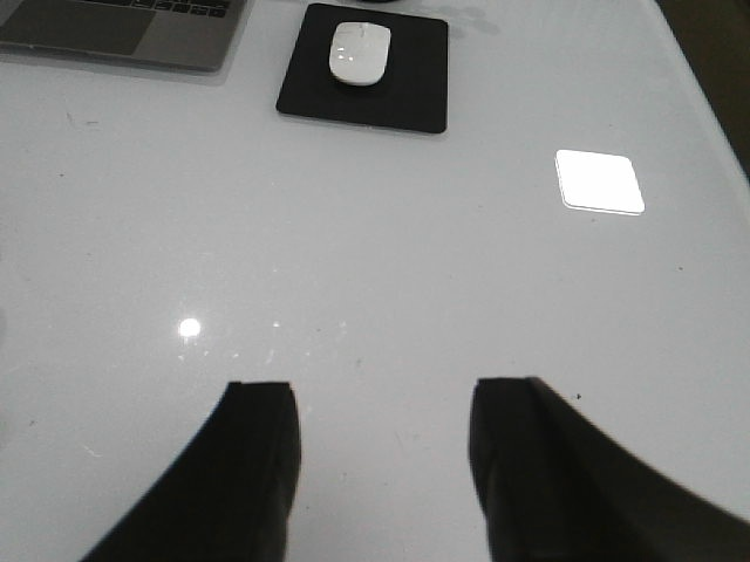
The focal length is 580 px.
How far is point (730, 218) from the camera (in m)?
0.512
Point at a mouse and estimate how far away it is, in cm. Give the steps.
Pixel: (360, 43)
Endpoints: (331, 49), (386, 58)
Size in pixels = √((386 − 331)² + (58 − 49)²) = 56 px
Real size ≈ 5.6 cm
Depth = focal length × real size ÷ size in pixels = 580 × 5.6 ÷ 56 = 58.0 cm
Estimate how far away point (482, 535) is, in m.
0.329
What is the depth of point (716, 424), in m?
0.387
